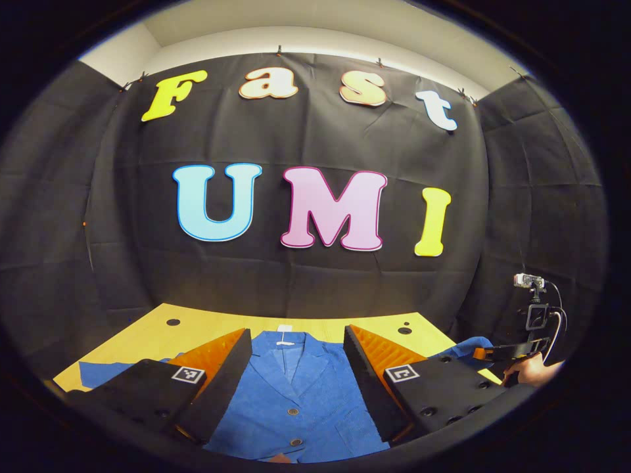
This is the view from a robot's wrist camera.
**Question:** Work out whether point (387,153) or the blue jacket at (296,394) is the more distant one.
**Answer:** point (387,153)

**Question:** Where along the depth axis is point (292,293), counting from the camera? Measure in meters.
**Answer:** 0.762m

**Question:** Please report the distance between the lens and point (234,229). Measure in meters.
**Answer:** 0.707m

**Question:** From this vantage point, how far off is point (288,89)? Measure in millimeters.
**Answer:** 651mm

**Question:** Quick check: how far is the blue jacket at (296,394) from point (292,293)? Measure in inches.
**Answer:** 17.6in

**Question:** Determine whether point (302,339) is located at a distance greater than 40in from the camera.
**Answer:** no

